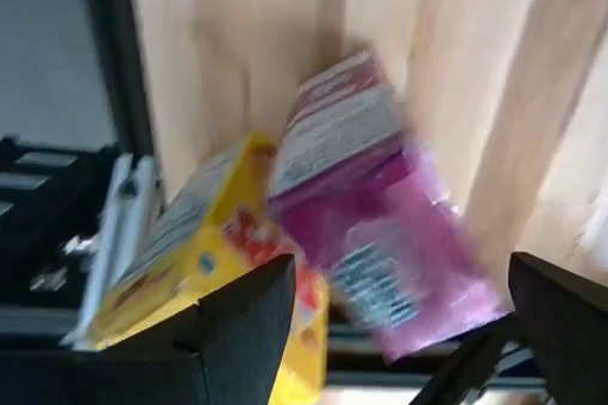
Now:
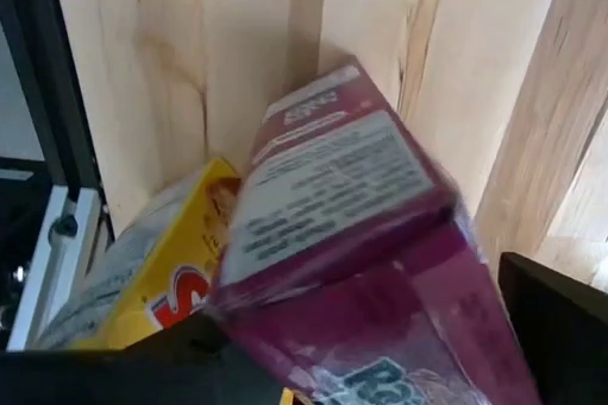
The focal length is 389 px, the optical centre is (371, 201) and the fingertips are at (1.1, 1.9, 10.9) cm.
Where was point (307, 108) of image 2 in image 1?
[328, 86]
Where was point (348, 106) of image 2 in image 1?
[357, 82]
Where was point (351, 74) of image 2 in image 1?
[363, 57]
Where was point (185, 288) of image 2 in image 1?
[244, 220]
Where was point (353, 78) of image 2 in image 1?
[364, 61]
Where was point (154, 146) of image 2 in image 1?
[203, 120]
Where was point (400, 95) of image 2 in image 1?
[407, 76]
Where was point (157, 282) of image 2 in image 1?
[226, 212]
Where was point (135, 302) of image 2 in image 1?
[213, 223]
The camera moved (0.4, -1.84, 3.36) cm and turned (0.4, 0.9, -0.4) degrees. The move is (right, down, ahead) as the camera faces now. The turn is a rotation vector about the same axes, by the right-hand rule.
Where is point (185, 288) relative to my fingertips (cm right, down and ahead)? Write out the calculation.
Match in image 1: (244, 220)
Lens distortion: small
Without the rotation = (244, 220) rotated by (-0.4, -0.9, 0.4) degrees = (237, 222)
Parallax in y = 222 - 288 = -66 px
Pixels from centre = 222 - 201 = 21 px
Depth = (focal length * move down - pixels from centre * move ahead) / parallax = (389 * (-1.84) - 21 * 3.36) / (-66) = (-715.76 - 70.56) / (-66) = -786.32 / (-66) = 11.9 cm
Right of the camera = (x - centre x) * depth / focal length = (185 - 371) * 11.9 / 389 = -5.7 cm
Down from the camera = (y - centre y) * depth / focal length = (288 - 201) * 11.9 / 389 = 2.7 cm
Offset = (right, down, depth) - fingertips = (-5.7, 2.7, 11.9) - (1.1, 1.9, 10.9) = (-6.8, 0.8, 1.0) cm
If I closed now, would that point be between the fingertips? no
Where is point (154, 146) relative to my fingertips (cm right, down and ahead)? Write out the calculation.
Match in image 1: (203, 120)
Lens distortion: small
Without the rotation = (203, 120) rotated by (-0.4, -0.9, 0.4) degrees = (197, 121)
Parallax in x = 197 - 154 = 43 px
Pixels from centre = 197 - 371 = -174 px
Depth = (focal length * move right - pixels from centre * move ahead) / parallax = (389 * 0.4 - (-174) * 3.36) / 43 = (155.6 - (-584.64)) / 43 = 740.24 / 43 = 17.2 cm
Right of the camera = (x - centre x) * depth / focal length = (154 - 371) * 17.2 / 389 = -9.6 cm
Down from the camera = (y - centre y) * depth / focal length = (146 - 201) * 17.2 / 389 = -2.4 cm
Offset = (right, down, depth) - fingertips = (-9.6, -2.4, 17.2) - (1.1, 1.9, 10.9) = (-10.7, -4.3, 6.3) cm
If I closed now, would that point be between the fingertips? no
